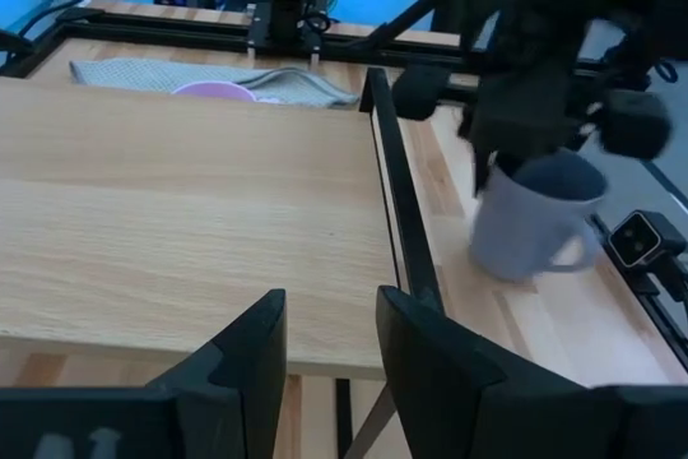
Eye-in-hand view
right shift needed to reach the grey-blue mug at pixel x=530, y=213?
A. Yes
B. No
A
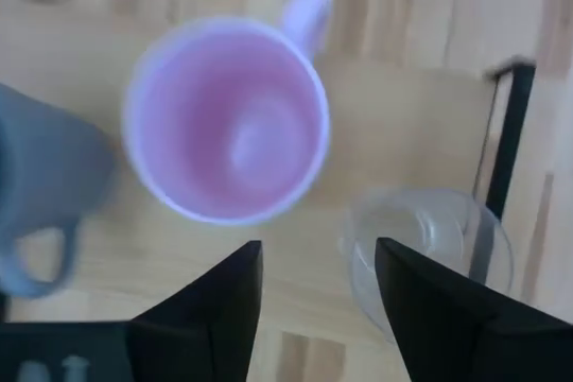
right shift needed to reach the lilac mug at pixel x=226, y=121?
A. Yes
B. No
B
